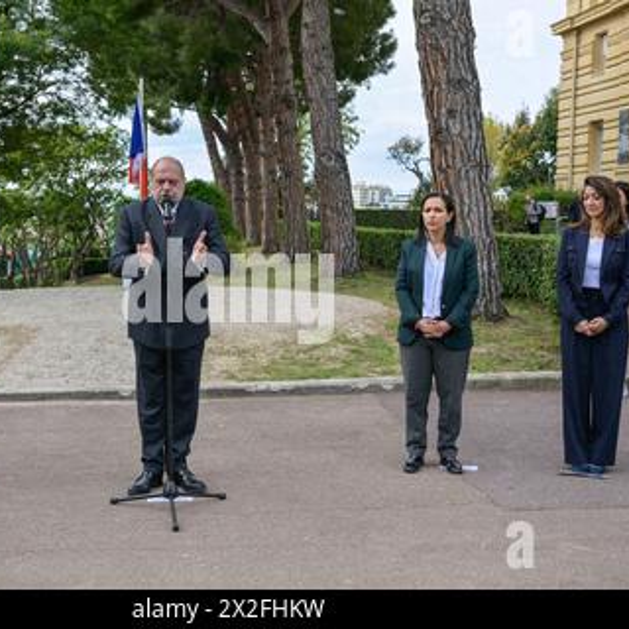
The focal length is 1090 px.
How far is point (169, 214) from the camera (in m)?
6.184
